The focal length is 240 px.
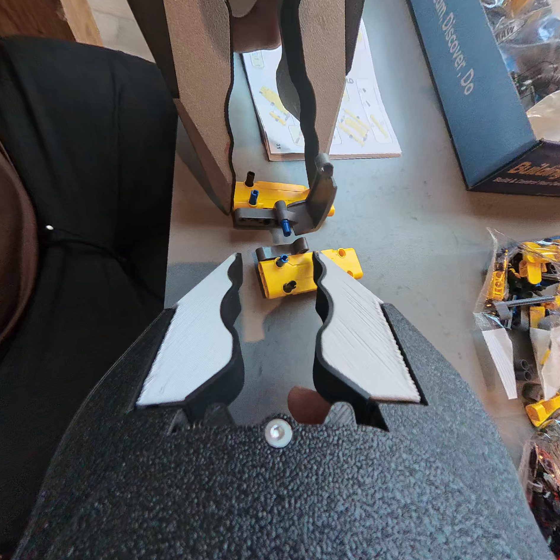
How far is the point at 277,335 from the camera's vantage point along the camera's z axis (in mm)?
151

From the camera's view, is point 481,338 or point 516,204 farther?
point 516,204

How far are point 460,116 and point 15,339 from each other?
438 mm

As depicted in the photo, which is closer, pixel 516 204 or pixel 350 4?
pixel 350 4

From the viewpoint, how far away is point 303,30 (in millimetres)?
110

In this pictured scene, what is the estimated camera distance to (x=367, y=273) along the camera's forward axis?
17.8 centimetres

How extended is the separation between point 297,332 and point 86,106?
1.090 ft

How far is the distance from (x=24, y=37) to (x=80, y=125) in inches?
4.06

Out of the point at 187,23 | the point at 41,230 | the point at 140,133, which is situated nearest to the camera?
the point at 187,23

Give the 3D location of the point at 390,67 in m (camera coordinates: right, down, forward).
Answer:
(0.115, -0.220, 0.249)

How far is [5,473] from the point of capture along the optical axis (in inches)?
6.49

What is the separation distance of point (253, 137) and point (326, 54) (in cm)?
8.0

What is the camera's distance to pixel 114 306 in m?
0.230

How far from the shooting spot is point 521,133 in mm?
184

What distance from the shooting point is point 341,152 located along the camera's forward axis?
7.96 inches

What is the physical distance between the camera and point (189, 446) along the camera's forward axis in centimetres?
4.9

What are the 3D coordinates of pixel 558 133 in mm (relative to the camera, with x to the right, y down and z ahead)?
(214, -112, 183)

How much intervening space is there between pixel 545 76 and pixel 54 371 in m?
0.538

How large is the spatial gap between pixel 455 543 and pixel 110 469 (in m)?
0.064

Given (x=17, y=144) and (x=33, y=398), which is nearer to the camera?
(x=33, y=398)

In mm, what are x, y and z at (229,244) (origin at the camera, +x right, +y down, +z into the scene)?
(-33, -24, 159)

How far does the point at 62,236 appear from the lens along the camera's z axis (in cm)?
22.4

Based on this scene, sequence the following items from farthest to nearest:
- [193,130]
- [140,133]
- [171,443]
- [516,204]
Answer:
[140,133] → [516,204] → [193,130] → [171,443]
